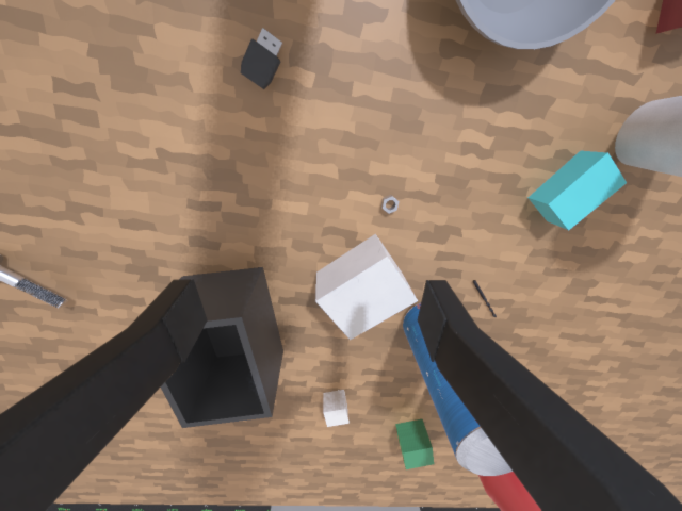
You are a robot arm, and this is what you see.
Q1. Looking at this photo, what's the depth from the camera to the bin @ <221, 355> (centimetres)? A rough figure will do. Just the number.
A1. 29

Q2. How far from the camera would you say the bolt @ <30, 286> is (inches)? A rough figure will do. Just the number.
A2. 9

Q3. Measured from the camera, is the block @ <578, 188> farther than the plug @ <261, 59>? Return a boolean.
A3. true

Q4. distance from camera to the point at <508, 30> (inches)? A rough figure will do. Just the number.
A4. 7

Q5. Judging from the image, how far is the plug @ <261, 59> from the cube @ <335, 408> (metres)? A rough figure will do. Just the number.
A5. 0.33

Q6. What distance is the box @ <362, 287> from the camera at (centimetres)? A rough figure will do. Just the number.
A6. 21

